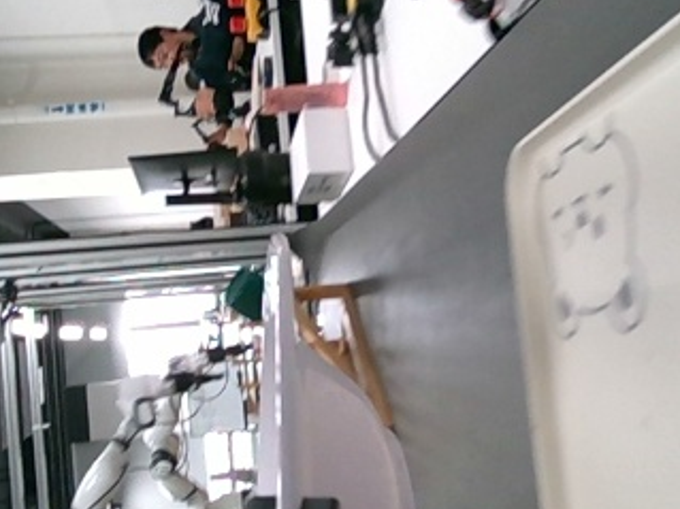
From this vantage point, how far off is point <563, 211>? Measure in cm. Roughly 44 centimetres from the viewpoint.
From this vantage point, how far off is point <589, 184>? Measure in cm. Roughly 41 centimetres from the viewpoint.
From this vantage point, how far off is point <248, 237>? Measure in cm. Roughly 149 centimetres from the viewpoint.
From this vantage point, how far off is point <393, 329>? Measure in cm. Roughly 91 centimetres from the viewpoint.
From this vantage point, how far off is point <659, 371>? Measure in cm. Roughly 35 centimetres from the viewpoint.
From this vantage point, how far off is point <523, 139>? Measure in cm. Roughly 46 centimetres from the viewpoint.
